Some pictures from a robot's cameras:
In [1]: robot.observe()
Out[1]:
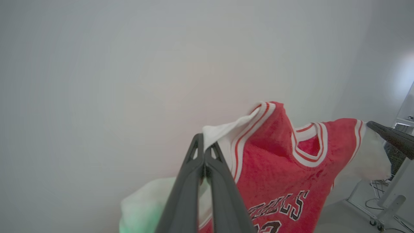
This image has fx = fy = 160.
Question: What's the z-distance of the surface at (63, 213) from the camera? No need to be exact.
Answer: Around 257 mm

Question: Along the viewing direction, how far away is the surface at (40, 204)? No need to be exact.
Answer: Around 241 mm

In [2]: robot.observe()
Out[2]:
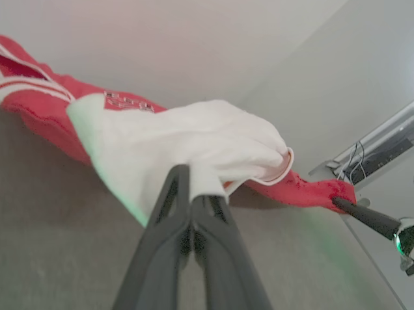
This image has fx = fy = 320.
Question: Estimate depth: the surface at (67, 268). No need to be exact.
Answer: Around 199 mm

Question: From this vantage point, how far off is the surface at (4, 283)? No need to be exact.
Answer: Around 170 mm

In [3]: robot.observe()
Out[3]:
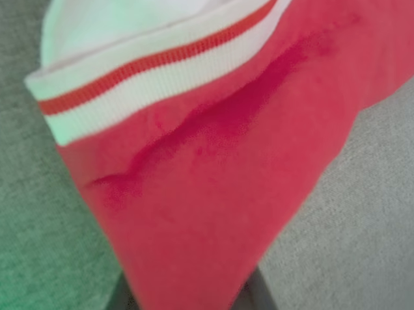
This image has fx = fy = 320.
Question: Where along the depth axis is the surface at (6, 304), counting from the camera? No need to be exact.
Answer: Around 92 mm

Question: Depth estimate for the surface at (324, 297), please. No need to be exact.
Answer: Around 162 mm

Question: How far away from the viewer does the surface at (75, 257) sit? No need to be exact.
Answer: Around 100 mm

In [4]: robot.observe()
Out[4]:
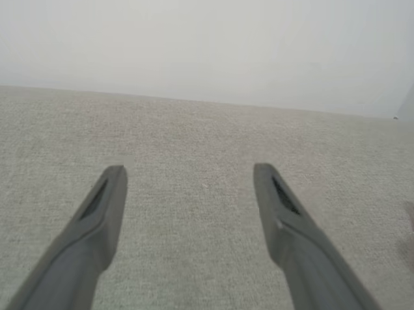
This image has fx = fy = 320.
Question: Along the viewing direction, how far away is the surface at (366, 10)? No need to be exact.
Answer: Around 560 mm

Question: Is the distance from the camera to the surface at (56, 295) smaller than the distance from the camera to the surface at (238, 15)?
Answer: Yes

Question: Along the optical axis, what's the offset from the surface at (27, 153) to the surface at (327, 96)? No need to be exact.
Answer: Around 419 mm

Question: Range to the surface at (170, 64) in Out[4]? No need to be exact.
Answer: Around 537 mm

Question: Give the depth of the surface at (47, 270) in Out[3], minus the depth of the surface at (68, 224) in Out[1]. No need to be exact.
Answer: -167 mm

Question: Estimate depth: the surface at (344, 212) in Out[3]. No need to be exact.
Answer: Around 166 mm

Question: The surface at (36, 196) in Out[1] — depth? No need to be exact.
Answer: Around 235 mm

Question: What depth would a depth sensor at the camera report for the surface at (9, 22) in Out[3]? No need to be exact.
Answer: Around 88 mm

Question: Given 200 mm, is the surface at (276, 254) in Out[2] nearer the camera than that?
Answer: No

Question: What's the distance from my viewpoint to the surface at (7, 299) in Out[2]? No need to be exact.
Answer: Around 166 mm

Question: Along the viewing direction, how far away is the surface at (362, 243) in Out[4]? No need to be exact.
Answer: Around 230 mm

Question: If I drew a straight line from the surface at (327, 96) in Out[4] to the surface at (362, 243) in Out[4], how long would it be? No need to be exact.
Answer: Around 492 mm

